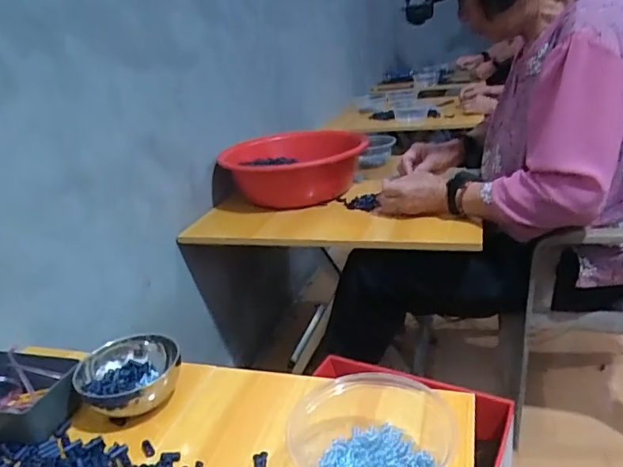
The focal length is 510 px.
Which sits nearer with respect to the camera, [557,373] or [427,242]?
[427,242]

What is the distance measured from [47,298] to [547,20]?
35.38 inches

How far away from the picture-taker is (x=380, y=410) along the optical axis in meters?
0.52

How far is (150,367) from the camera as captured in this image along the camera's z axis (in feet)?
1.93

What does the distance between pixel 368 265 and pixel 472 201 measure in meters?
0.22

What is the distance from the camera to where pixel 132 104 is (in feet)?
3.06

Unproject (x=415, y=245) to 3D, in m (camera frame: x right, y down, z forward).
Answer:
(0.183, 0.022, 0.900)

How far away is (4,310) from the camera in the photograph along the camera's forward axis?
0.65 meters

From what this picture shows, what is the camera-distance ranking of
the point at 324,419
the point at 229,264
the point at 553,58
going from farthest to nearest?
the point at 229,264, the point at 553,58, the point at 324,419

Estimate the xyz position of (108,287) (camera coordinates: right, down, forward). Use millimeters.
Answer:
(-344, 92, 854)

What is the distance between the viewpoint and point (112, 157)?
902 mm

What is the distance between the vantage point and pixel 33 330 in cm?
68.4

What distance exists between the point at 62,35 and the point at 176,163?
402 millimetres

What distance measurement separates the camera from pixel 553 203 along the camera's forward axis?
0.80 meters

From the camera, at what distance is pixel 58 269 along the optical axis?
2.499 ft

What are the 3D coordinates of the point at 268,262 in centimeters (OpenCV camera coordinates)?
(-14.1, 9.5, 165.9)

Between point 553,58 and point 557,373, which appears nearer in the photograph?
point 553,58

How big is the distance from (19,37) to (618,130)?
0.88 meters

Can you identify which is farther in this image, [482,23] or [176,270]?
[176,270]

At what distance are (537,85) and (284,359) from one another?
3.596 ft

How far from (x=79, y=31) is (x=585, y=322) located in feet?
3.33

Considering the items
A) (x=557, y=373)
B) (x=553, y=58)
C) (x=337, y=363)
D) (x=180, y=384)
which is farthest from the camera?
(x=557, y=373)

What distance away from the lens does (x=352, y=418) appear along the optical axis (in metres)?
0.51
